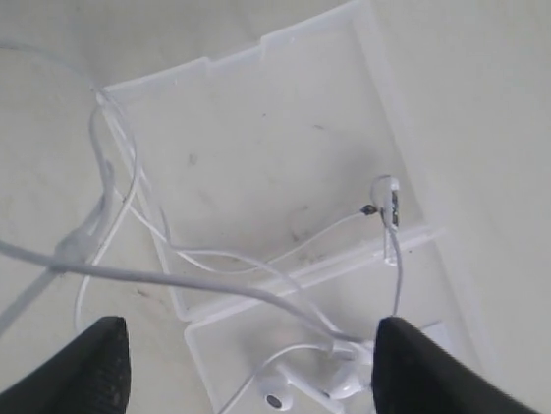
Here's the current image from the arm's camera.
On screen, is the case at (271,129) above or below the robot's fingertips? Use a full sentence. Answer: In the image, the case at (271,129) is above the robot's fingertips.
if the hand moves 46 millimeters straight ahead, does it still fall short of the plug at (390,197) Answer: yes
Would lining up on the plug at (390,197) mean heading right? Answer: yes
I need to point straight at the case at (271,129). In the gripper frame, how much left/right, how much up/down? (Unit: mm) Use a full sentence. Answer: To line the gripper up with the case at (271,129) in its own frame, it should move 9 millimeters to the right and 36 millimeters up.
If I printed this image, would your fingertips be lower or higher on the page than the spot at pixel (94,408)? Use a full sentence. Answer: The fingertips are higher in the image.
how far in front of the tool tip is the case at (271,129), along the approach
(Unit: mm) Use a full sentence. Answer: Only counting the approach direction, the case at (271,129) is forward of the fingertip plane by 108 millimeters.
